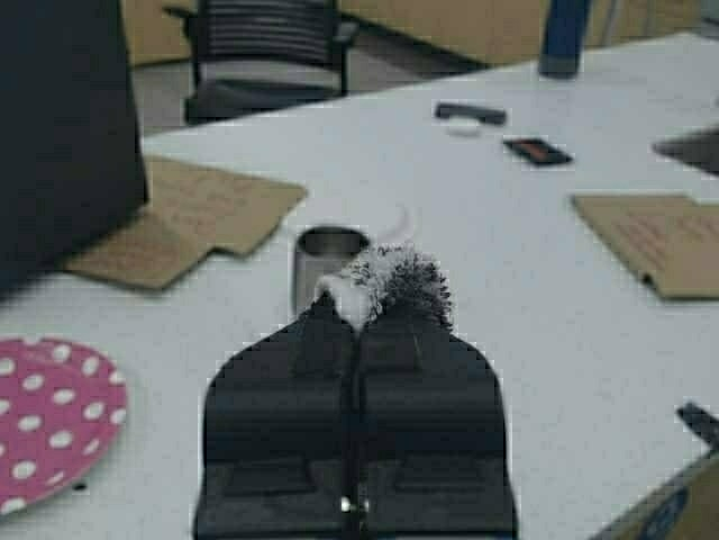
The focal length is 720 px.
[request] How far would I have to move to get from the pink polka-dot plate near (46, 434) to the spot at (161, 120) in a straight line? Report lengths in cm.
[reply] The distance is about 296.8 cm.
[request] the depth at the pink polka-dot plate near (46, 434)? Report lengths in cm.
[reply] The pink polka-dot plate near (46, 434) sits about 58.2 cm away.
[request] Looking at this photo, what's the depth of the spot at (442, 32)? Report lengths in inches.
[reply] Maybe 164.9 in.
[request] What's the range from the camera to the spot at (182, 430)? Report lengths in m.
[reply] 0.597 m from the camera.
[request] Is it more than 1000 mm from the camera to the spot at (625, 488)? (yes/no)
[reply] no
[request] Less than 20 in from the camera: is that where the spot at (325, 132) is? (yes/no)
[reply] no
